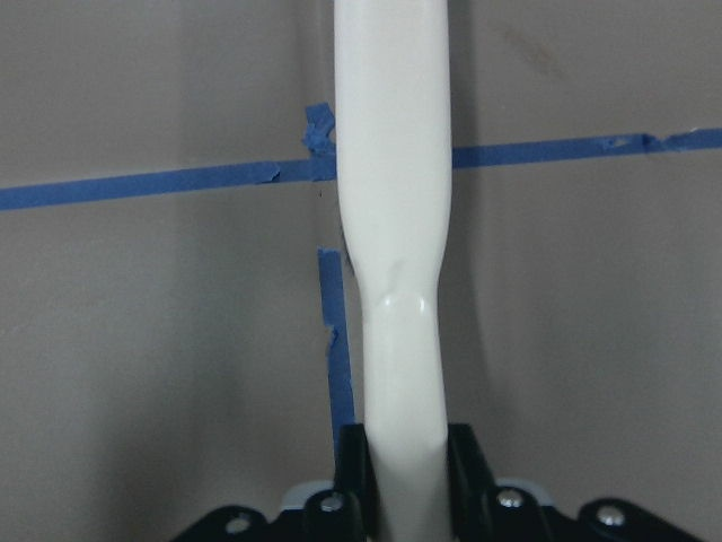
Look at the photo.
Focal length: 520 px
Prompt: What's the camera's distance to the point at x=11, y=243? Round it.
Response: 23 centimetres.

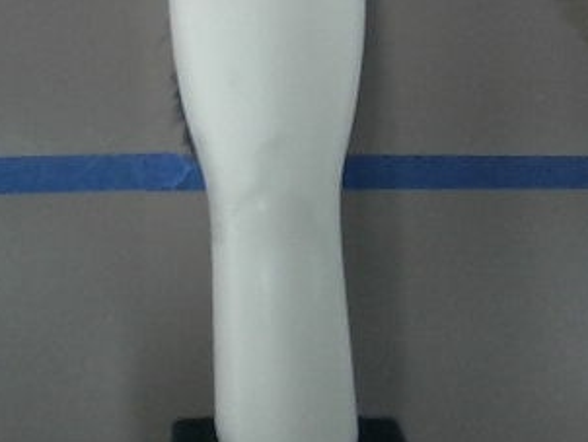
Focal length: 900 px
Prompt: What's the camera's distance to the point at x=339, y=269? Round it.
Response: 17 centimetres.

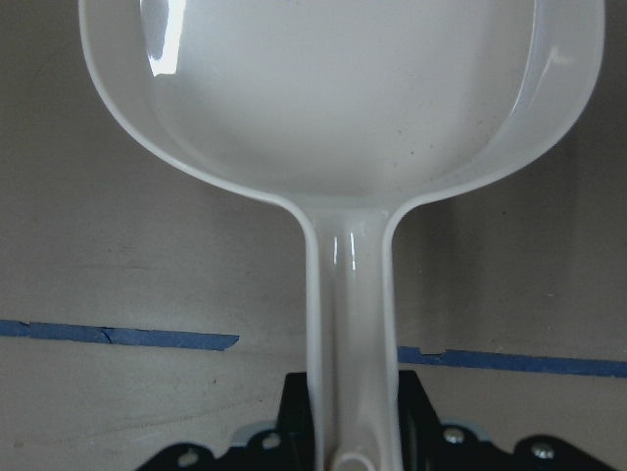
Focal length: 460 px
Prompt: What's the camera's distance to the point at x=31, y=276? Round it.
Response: 27 centimetres.

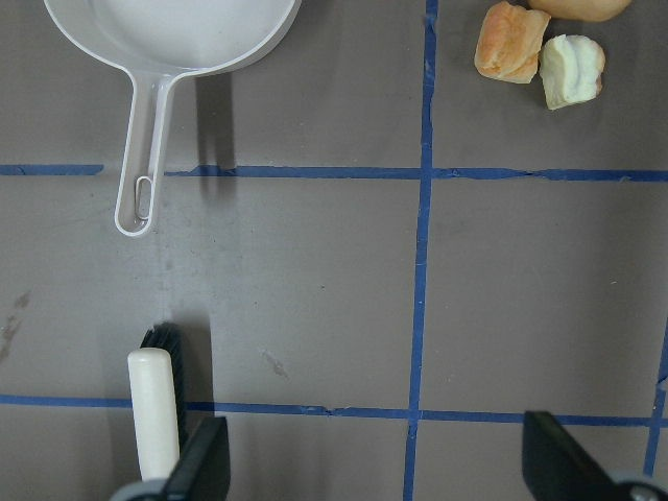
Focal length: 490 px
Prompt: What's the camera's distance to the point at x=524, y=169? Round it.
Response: 44 centimetres.

